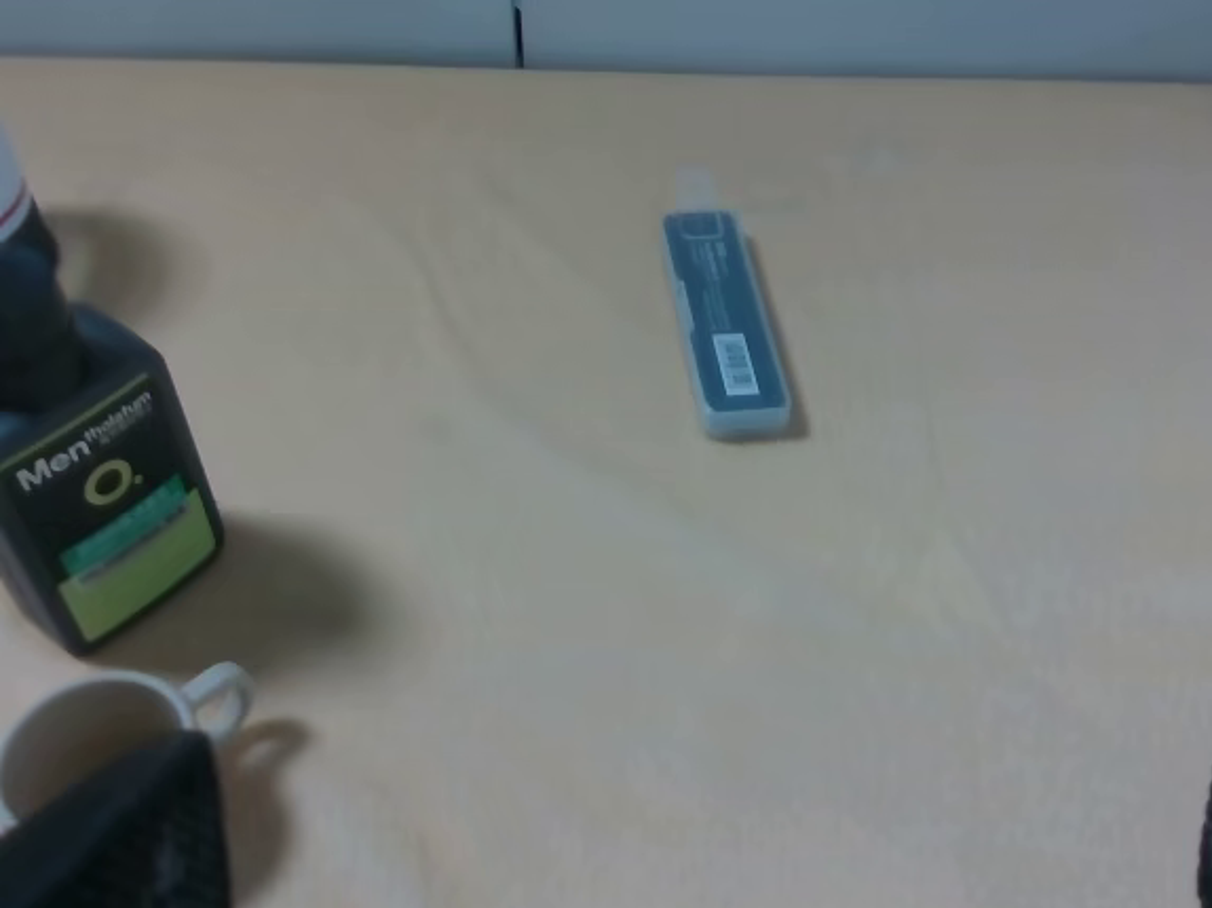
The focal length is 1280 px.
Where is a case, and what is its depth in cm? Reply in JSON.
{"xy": [725, 322], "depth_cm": 52.1}
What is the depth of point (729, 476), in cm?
48.8
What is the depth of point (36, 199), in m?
0.567
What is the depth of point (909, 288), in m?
0.563
